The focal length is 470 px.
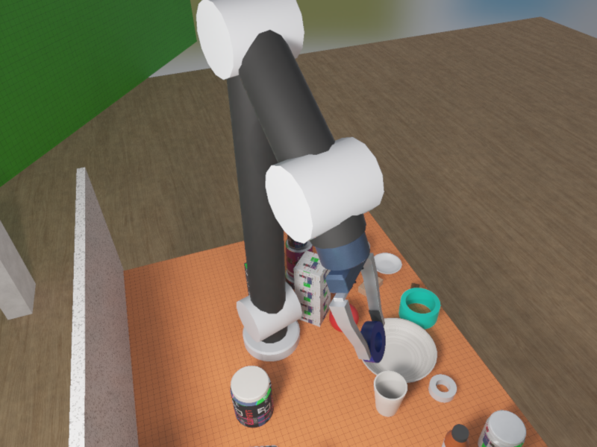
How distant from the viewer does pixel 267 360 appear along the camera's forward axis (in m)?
1.152

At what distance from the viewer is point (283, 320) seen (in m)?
1.105

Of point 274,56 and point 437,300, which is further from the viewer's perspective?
point 437,300

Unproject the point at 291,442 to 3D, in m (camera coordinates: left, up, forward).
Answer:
(0.015, -0.465, 1.001)

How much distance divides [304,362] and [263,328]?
15.5 centimetres

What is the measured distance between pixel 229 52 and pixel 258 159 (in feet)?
0.649

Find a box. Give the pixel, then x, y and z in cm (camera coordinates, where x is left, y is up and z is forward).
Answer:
(312, 288), at (-3.4, -15.9, 115.2)

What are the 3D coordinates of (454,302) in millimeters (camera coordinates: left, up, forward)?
(-808, -407, 2444)

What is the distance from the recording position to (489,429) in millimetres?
924

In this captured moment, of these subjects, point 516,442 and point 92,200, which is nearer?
point 516,442

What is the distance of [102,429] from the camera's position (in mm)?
757

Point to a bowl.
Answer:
[387,263]

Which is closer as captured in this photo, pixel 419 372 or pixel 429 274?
pixel 419 372

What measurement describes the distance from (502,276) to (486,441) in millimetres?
1800

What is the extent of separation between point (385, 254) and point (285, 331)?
42.5cm

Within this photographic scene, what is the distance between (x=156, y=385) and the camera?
1116mm

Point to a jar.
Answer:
(503, 430)

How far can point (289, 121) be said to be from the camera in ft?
2.035

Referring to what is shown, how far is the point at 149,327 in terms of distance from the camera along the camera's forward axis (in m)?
1.249

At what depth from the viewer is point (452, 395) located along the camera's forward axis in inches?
41.49
